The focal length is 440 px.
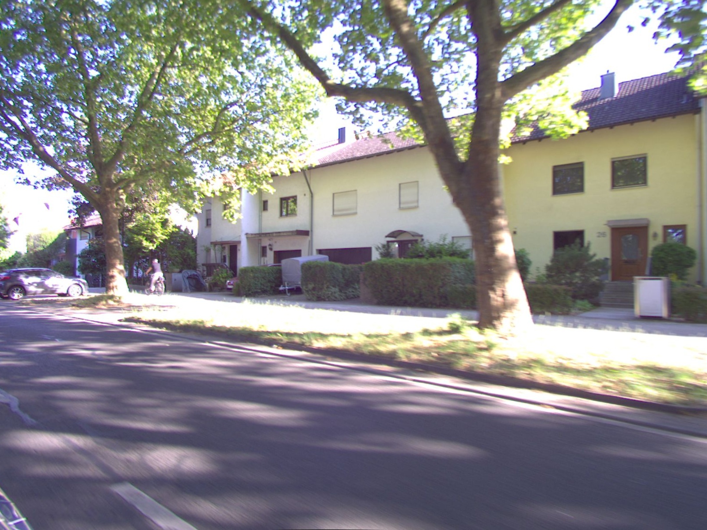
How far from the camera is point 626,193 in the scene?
57.5ft

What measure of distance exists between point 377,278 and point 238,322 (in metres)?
7.23

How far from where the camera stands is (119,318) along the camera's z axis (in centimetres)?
1284

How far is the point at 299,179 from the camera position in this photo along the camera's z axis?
2641cm

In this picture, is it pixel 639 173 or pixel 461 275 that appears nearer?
pixel 461 275

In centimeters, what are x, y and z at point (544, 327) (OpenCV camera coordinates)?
(338, 107, 802)

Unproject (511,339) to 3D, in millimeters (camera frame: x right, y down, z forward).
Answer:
(2444, 1123, 7007)

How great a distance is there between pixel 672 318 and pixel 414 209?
39.2 ft

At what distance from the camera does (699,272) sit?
1621cm

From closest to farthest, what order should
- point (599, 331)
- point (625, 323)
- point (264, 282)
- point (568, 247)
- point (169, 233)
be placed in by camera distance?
point (599, 331) → point (625, 323) → point (568, 247) → point (264, 282) → point (169, 233)

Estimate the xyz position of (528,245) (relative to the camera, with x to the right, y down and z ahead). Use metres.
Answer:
(7.58, -0.81, 19.61)

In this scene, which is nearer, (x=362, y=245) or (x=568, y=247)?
(x=568, y=247)

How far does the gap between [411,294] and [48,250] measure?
4158 centimetres

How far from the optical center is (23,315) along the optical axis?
14.4 metres

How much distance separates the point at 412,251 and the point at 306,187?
9.43 metres

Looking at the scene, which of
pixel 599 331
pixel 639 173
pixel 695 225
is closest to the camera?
pixel 599 331

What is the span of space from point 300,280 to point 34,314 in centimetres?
1126

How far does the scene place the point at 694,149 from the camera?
16338mm

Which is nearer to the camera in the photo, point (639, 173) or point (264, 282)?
point (639, 173)

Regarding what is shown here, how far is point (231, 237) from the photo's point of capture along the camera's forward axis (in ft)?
91.2

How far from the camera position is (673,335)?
9026 mm

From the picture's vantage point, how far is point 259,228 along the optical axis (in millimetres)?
28435

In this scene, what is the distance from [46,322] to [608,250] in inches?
776
